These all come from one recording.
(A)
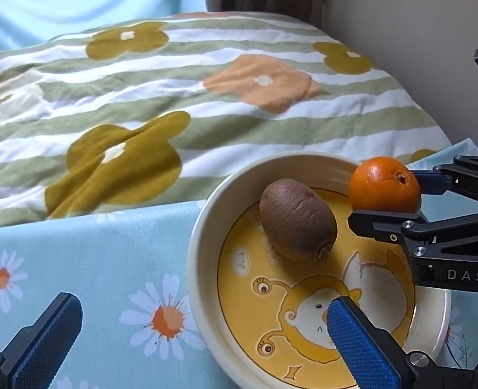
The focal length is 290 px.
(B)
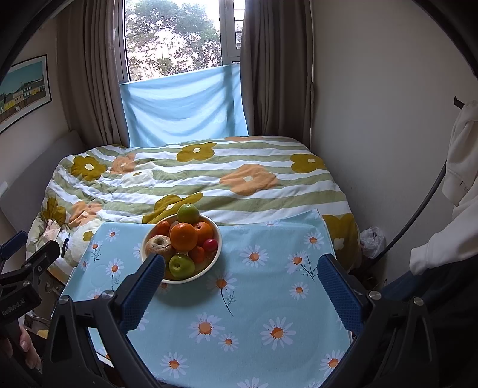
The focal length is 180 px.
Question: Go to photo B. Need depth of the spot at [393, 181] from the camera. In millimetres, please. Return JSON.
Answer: {"result_mm": 580}

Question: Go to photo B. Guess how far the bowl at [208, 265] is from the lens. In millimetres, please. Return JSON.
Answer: {"result_mm": 379}

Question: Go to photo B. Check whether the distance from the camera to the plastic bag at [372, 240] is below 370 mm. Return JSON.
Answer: {"result": false}

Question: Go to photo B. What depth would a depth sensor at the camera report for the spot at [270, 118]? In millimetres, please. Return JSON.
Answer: {"result_mm": 1370}

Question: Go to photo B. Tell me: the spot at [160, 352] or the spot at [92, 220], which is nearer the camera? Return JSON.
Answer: {"result": "spot at [160, 352]"}

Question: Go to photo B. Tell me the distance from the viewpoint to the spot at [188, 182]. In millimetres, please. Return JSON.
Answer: {"result_mm": 942}

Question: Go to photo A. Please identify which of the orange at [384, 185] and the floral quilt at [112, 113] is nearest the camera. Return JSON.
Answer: {"result": "orange"}

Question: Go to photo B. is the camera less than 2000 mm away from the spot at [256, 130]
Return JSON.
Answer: {"result": true}

